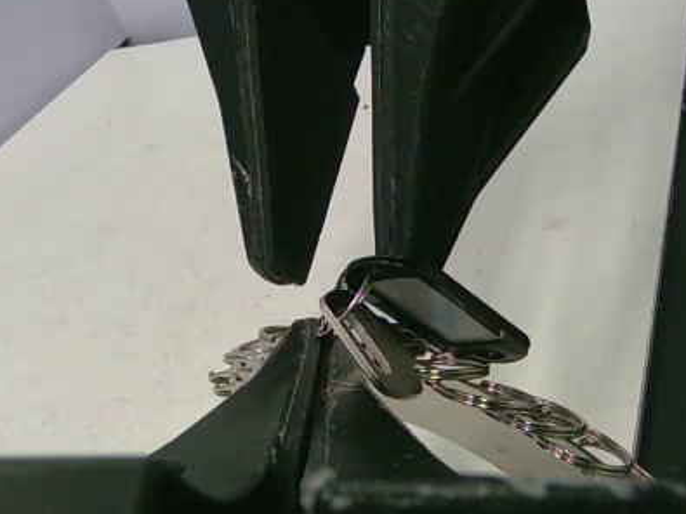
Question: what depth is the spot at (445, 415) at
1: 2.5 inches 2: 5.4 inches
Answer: 2

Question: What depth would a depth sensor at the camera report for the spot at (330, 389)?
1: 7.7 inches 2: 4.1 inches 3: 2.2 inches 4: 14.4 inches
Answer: 2

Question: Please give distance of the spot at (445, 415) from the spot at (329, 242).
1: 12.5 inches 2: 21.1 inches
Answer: 1

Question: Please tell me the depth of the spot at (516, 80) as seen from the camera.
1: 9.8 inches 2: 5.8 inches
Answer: 2

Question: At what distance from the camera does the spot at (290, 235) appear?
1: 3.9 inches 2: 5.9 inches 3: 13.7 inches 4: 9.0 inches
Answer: 2

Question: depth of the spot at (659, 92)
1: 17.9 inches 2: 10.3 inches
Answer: 1

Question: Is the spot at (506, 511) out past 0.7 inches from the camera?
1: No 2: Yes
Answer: 2

